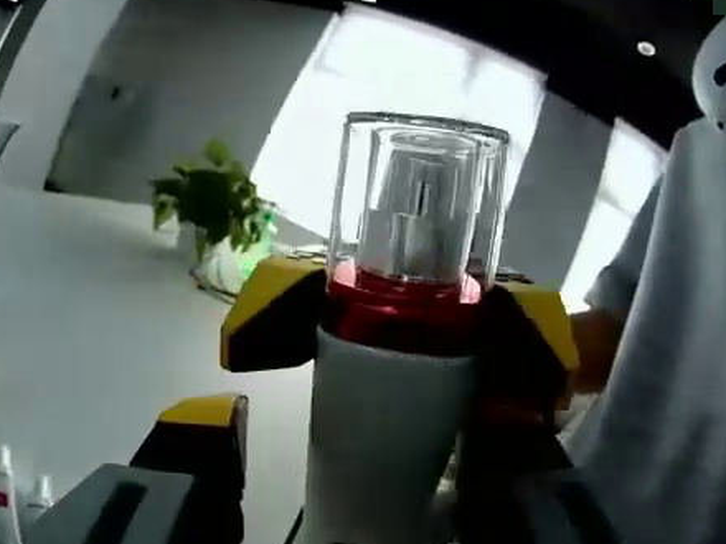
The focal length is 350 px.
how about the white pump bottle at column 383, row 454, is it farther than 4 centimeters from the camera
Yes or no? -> Yes
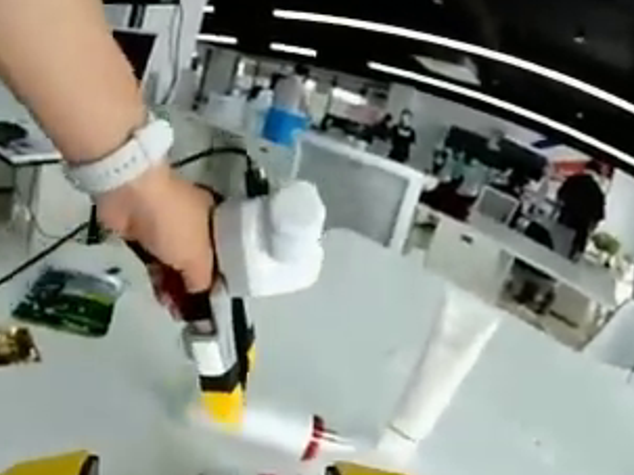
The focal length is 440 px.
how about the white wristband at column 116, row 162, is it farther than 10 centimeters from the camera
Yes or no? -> Yes
